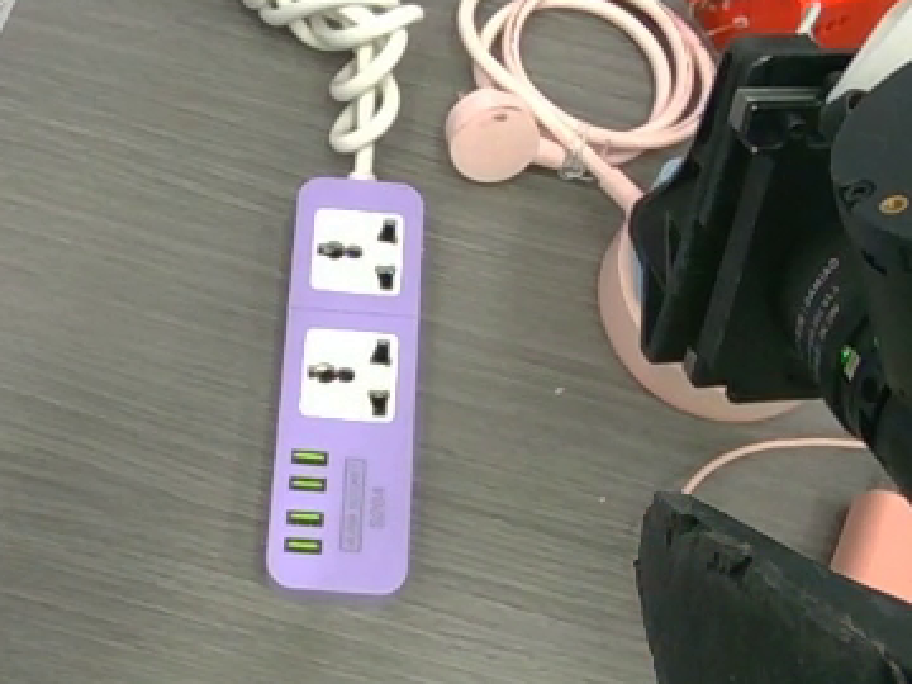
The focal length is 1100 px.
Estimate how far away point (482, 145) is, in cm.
44.1
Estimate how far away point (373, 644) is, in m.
0.396
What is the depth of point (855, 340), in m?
0.249
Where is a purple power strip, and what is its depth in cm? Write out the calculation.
Position in the image: (343, 454)
Endpoints: (335, 594), (364, 182)
Size in the image = √((364 - 335)² + (594 - 182)²) = 413 px
Physical size ≈ 15.7 cm
Depth = focal length × physical size / size in the image = 1100 × 15.7 / 413 = 41.8 cm
